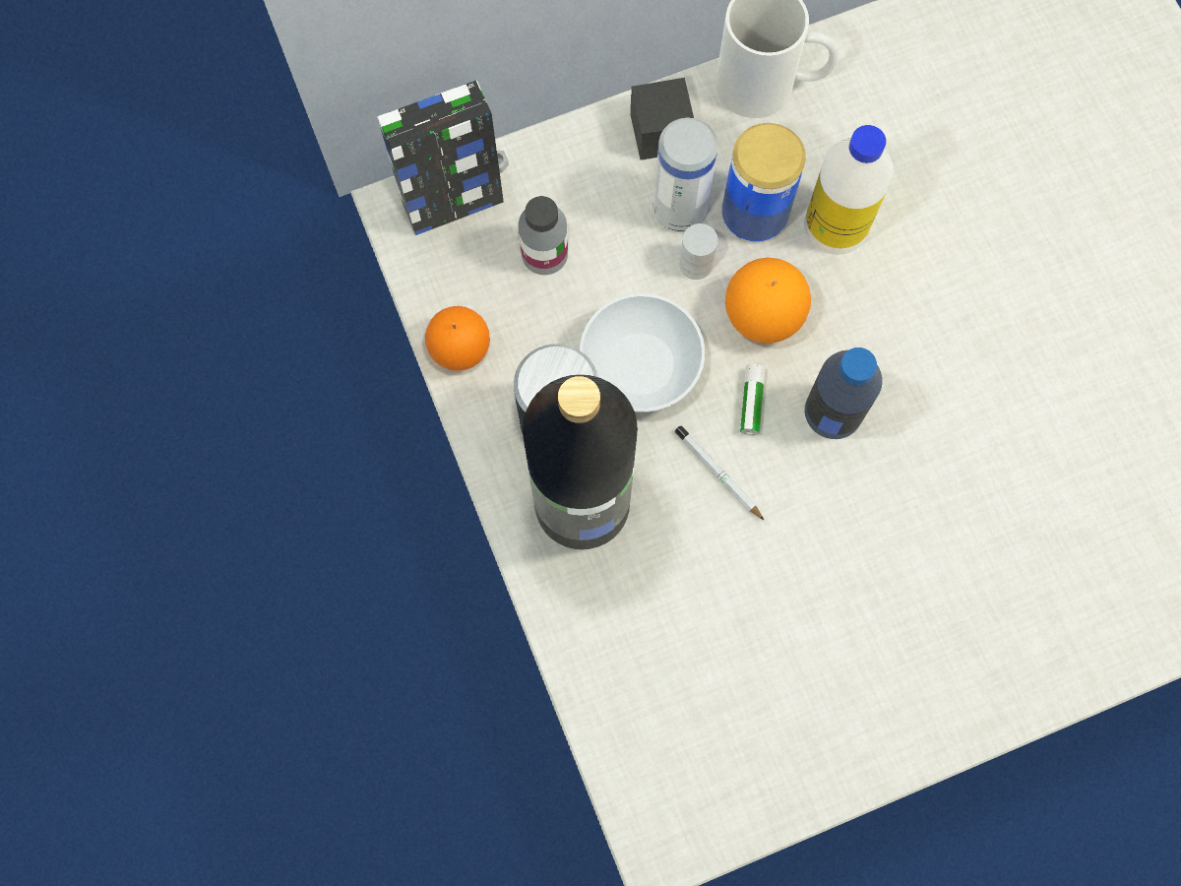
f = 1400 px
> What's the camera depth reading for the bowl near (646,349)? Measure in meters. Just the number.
1.33
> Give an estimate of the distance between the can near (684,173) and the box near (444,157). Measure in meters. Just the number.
0.22
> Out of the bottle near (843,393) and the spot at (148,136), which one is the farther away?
spot at (148,136)
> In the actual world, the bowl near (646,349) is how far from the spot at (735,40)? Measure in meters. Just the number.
0.30
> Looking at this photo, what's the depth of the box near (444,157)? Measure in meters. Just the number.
1.25
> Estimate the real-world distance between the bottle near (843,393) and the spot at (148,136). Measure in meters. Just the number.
1.33
